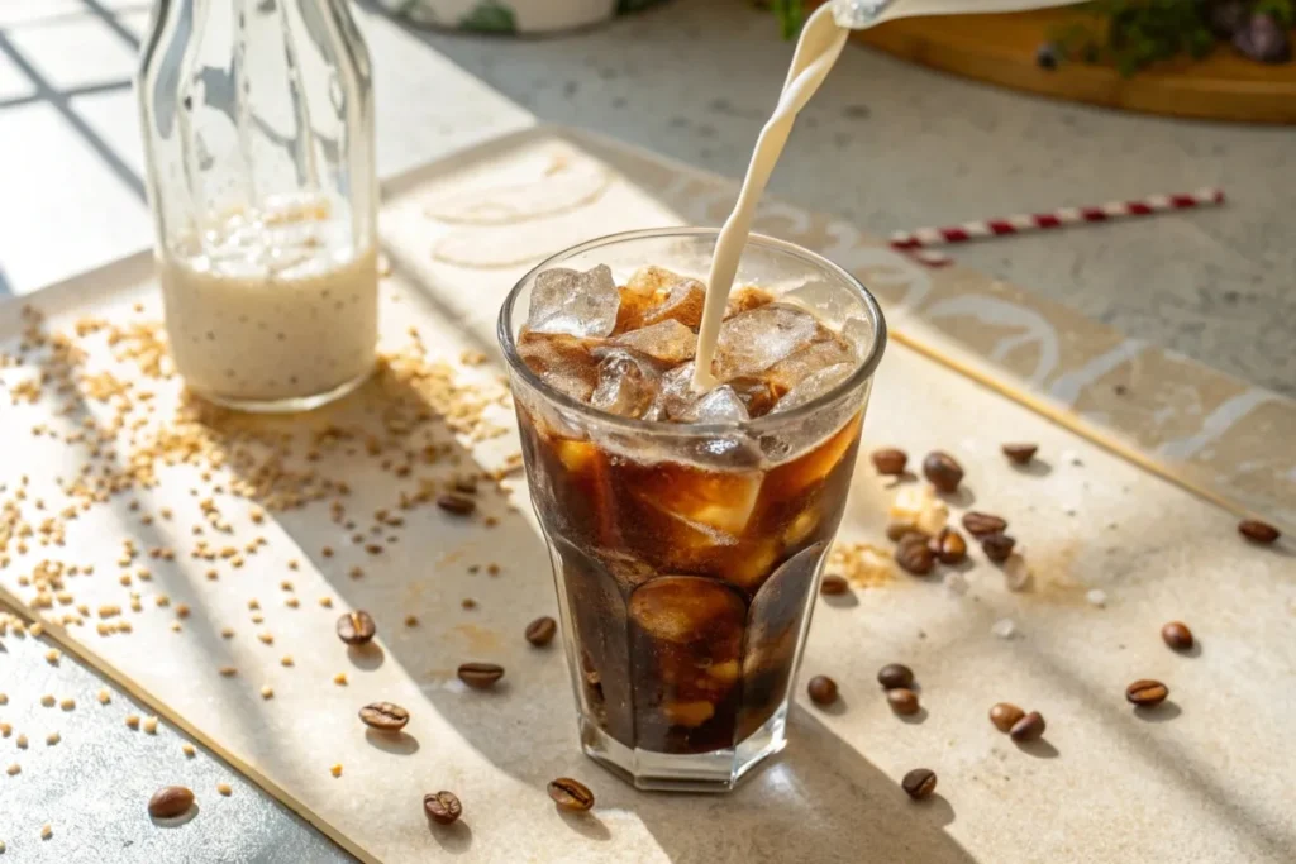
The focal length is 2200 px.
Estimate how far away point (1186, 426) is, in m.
0.662
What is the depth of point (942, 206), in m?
0.854
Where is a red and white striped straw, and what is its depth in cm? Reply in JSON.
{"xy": [1043, 222], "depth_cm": 82.5}
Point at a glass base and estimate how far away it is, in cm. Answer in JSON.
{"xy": [687, 762], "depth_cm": 53.4}
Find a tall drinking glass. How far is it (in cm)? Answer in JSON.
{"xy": [690, 531], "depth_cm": 48.4}
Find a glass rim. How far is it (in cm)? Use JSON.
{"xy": [667, 425], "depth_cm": 46.4}
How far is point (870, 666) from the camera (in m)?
0.572
